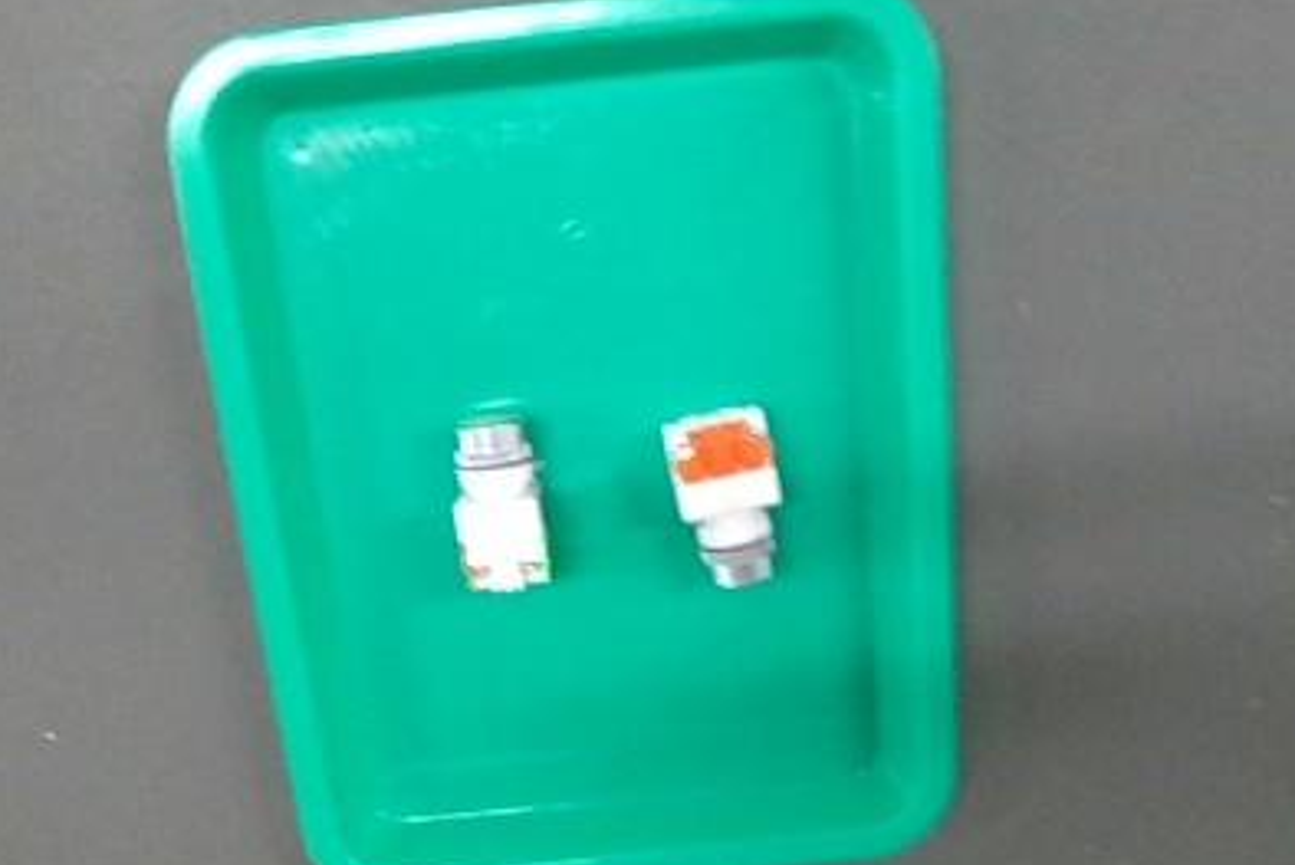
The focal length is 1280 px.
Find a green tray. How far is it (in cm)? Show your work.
Position in the image: (606, 215)
Endpoints: (233, 481), (949, 403)
Span in the image = sqrt((949 - 233)^2 + (481 - 403)^2) = 720 px
Actual span: about 26.3 cm
Depth = focal length * actual span / span in the image = 1280 * 26.3 / 720 = 46.8 cm
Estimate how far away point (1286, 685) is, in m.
0.531
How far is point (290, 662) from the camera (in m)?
0.488
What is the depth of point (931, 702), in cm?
50.0
